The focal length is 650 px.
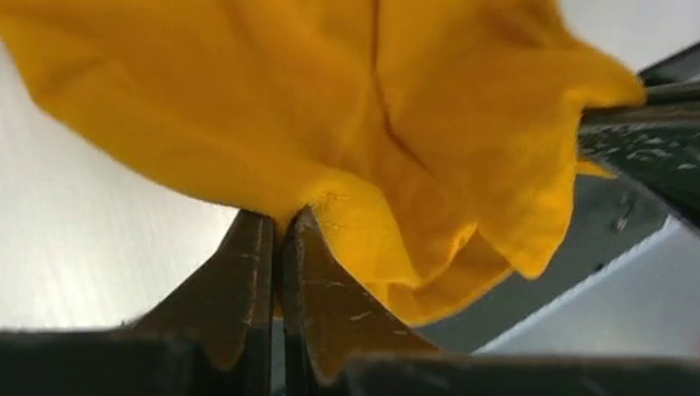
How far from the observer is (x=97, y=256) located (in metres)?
0.220

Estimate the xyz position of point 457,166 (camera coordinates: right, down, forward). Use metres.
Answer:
(0.037, -0.012, 0.233)

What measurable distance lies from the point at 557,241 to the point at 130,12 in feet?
0.502

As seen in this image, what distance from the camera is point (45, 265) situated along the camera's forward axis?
0.690 ft

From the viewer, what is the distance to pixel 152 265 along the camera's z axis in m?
0.237

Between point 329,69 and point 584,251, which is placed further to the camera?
point 584,251

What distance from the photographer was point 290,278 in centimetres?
10.1

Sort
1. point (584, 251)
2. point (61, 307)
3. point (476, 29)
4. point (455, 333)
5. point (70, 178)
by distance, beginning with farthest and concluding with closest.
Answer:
point (584, 251), point (455, 333), point (476, 29), point (61, 307), point (70, 178)

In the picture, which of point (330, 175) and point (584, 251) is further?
point (584, 251)

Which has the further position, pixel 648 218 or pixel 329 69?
pixel 648 218

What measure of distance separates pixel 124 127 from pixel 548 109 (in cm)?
13.9

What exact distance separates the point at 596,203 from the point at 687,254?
15.5cm

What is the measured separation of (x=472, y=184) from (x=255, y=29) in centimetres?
8.9

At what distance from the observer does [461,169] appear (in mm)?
231

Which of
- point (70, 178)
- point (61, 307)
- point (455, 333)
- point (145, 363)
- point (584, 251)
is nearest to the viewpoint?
point (145, 363)

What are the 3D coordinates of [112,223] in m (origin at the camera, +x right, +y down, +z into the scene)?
(-0.083, 0.009, 0.218)

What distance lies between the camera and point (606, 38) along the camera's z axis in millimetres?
333

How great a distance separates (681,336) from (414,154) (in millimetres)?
447

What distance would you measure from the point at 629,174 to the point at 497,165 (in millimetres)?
46

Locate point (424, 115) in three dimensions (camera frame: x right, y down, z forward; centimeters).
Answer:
(2.7, -3.1, 24.1)

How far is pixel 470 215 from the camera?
0.220 m

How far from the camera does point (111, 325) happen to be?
0.239 meters

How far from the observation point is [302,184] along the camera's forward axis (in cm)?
14.2
